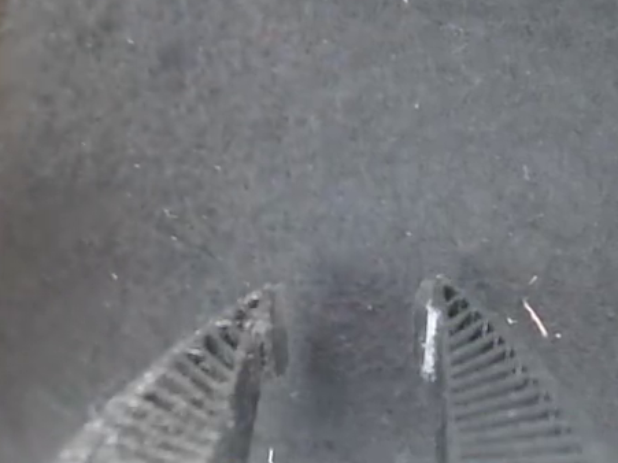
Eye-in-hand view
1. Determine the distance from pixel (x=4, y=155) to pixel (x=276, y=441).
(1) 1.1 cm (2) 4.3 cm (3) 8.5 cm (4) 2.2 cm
(3)
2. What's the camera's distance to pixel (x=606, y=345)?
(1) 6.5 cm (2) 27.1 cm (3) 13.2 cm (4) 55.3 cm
(3)
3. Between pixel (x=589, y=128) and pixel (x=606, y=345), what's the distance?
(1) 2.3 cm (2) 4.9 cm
(2)
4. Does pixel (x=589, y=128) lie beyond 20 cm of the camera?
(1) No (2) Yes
(1)
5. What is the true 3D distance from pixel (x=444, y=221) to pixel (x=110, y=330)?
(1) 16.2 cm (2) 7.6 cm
(2)
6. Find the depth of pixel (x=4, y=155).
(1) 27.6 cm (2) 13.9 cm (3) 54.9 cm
(2)
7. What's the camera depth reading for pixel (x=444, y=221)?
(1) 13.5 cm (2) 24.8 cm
(1)
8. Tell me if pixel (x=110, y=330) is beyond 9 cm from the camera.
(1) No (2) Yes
(2)
